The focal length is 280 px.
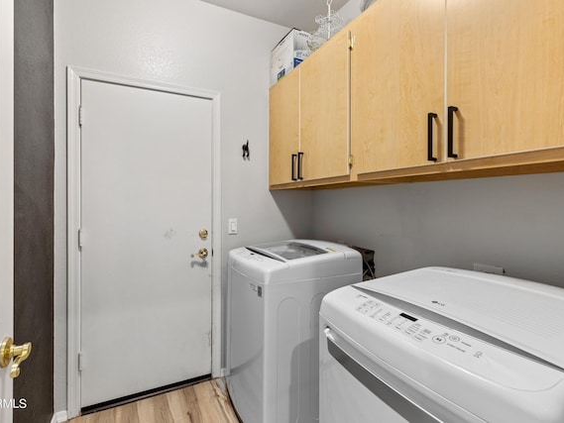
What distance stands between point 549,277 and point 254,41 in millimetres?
2229

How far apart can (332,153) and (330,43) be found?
1.89 feet

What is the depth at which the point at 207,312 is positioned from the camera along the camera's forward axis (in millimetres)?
2018

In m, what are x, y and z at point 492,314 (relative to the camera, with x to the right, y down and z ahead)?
(0.54, 0.26, 0.74)

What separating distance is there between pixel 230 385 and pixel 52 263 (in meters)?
1.32

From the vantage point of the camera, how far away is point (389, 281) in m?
1.03

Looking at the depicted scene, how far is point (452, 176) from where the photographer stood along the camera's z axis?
1.20m

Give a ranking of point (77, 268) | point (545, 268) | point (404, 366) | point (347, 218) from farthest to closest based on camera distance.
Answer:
point (347, 218) > point (77, 268) > point (545, 268) > point (404, 366)

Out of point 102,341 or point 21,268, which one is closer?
point 21,268

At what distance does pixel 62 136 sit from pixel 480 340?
2.12 metres

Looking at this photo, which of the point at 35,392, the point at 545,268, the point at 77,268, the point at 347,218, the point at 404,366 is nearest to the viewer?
the point at 404,366

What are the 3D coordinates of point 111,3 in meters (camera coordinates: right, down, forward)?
(-1.06, -1.30, 1.71)

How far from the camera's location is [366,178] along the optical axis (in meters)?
1.31

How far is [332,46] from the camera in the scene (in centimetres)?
147

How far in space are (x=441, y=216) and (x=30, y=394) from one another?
2100mm

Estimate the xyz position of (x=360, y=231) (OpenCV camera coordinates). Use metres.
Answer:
(0.53, 0.13, 1.92)

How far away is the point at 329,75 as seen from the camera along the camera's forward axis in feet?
4.90

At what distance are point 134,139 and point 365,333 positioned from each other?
176cm

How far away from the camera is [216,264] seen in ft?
6.68

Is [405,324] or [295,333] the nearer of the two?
[405,324]

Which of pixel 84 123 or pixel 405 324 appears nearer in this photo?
pixel 405 324

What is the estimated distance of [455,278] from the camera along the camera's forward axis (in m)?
1.04

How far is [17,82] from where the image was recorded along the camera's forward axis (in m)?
1.09
